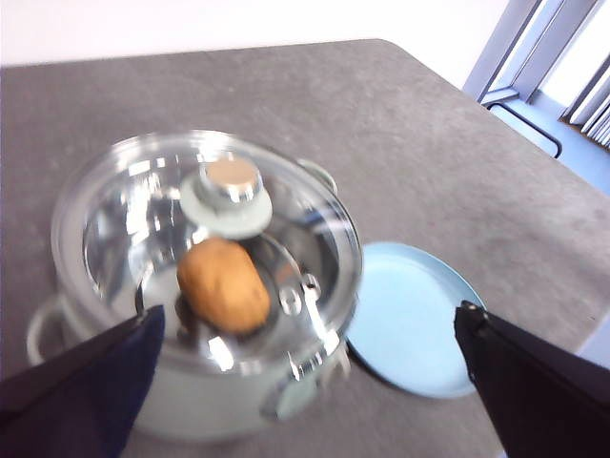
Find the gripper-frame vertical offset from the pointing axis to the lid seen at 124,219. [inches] 2.1 inches down
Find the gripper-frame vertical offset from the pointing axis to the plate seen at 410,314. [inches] 8.3 inches down
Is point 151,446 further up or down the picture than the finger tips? down
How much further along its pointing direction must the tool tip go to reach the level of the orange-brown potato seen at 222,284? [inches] 8.4 inches
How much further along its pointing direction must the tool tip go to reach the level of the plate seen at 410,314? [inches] 13.5 inches
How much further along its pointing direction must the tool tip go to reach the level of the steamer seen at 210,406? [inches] 5.2 inches
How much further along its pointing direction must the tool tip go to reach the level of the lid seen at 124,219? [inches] 9.6 inches
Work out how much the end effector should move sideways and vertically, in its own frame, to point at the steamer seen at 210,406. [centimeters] 7.3 centimeters to the left, then 15.6 centimeters down
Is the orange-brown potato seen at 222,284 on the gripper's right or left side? left
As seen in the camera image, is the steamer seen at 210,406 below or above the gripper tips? below
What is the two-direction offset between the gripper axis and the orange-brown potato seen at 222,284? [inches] 3.0 inches to the left, then 4.0 inches down
